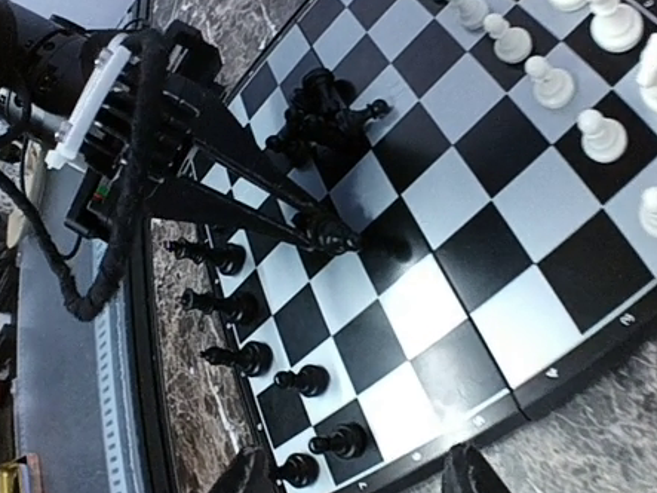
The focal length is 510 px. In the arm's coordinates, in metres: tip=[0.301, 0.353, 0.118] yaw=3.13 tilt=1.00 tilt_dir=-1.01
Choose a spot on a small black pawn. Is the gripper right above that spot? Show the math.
Small black pawn: pixel (252, 361)
Going straight down, the gripper lands at: (529, 425)
Gap right in the image ≈ -0.141 m
Gap up in the image ≈ 0.028 m
Image right, in the arm's axes = (cos(yaw), sin(yaw)) = (cos(3.13), sin(3.13)) = (-1.000, 0.012)
Image up, in the arm's axes = (-sin(yaw), cos(yaw)) = (-0.012, -1.000)
Move = gap right × image right + gap up × image up = -0.141 × (-1.000, 0.012) + 0.028 × (-0.012, -1.000) = (0.141, -0.030) m
New position = tip + move = (0.301, 0.353) + (0.141, -0.030) = (0.442, 0.323) m
Distance to move = √(0.141² + (-0.030)²) = 0.144 m
Lined up (within 0.02 m)? 0.144 ≥ 0.02, so no
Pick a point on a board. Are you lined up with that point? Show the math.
Board: pixel (509, 272)
Going straight down, the gripper lands at: (529, 425)
Gap right in the image ≈ -0.004 m
Gap up in the image ≈ 0.056 m
Image right, in the arm's axes = (cos(yaw), sin(yaw)) = (cos(3.13), sin(3.13)) = (-1.000, 0.012)
Image up, in the arm's axes = (-sin(yaw), cos(yaw)) = (-0.012, -1.000)
Move = gap right × image right + gap up × image up = -0.004 × (-1.000, 0.012) + 0.056 × (-0.012, -1.000) = (0.003, -0.056) m
New position = tip + move = (0.301, 0.353) + (0.003, -0.056) = (0.304, 0.297) m
Distance to move = √(0.003² + (-0.056)²) = 0.056 m
Lined up (within 0.02 m)? 0.056 ≥ 0.02, so no
